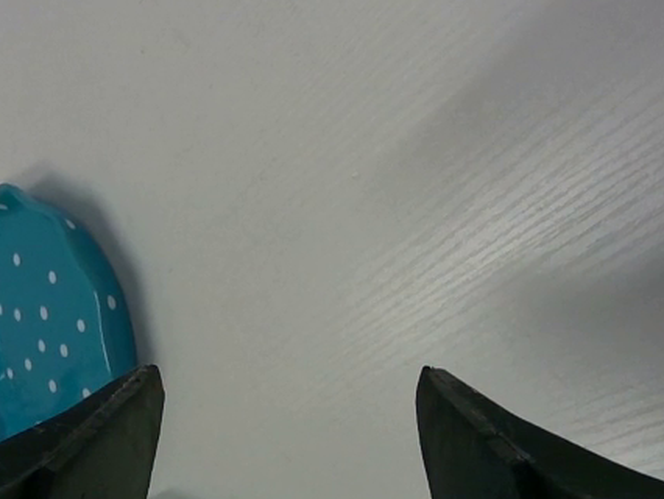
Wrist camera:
- What's the camera's distance to the point at (279, 0)? (in millimetres) Leave out the unit.
= 249
- Next: the point at (114, 127) or the point at (301, 322), which is closer to the camera?
= point at (301, 322)
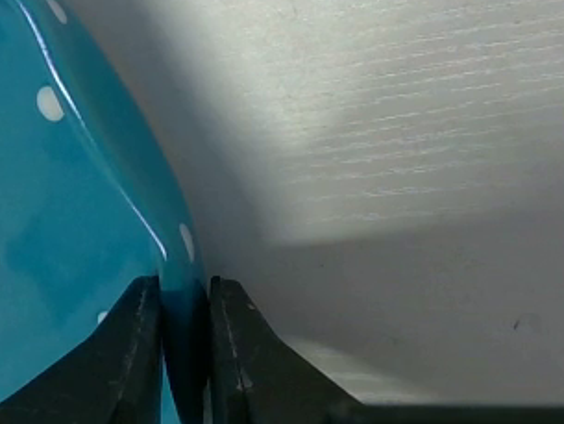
- What's the camera's distance to the point at (87, 34)? (in millimetres) Leave out the unit.
= 128
